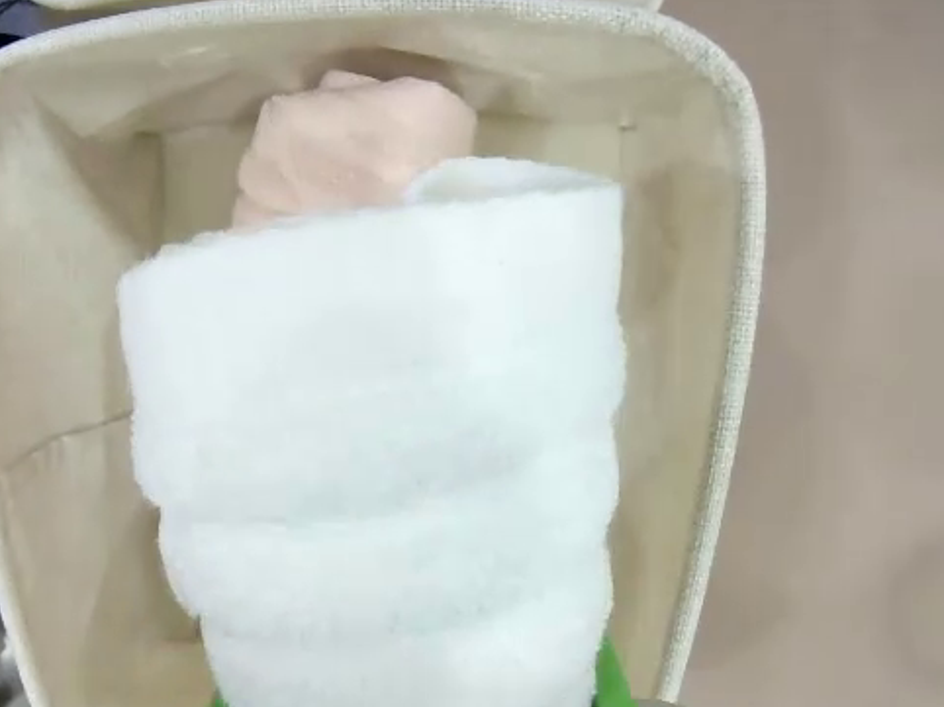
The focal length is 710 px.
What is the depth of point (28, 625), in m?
0.215
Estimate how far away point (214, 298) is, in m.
0.078
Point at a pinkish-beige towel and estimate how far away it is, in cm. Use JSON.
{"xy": [343, 147], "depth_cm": 20.7}
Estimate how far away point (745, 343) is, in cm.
15.8
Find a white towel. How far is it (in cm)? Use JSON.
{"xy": [394, 566], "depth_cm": 8.8}
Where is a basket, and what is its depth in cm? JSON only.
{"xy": [709, 371], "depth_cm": 16.8}
